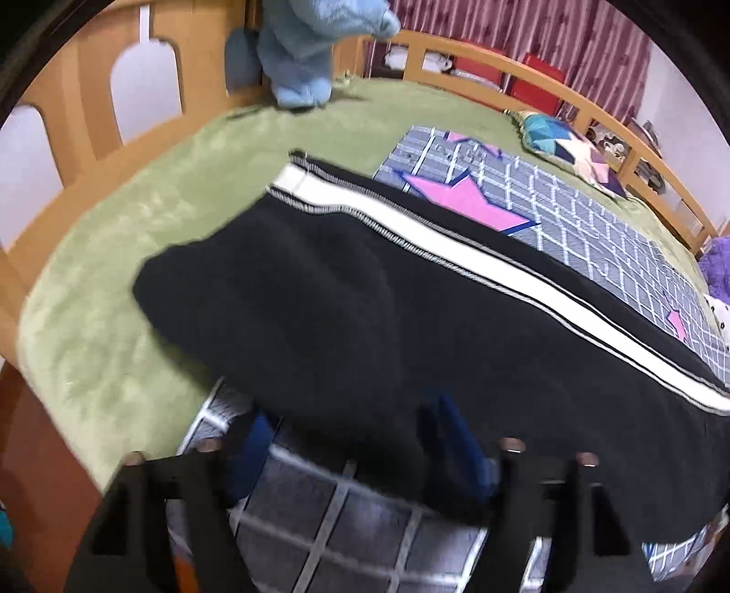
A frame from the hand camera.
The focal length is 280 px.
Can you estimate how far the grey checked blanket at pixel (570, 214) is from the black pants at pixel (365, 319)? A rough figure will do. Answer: 40 centimeters.
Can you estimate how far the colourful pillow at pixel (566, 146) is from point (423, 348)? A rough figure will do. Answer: 77 centimeters.
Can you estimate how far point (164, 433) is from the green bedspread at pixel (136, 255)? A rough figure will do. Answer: 16 centimeters.
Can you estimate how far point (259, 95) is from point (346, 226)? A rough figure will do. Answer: 57 centimeters.
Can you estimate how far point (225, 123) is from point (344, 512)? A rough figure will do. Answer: 58 centimeters.
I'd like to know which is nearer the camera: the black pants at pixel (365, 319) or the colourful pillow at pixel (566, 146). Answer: The black pants.
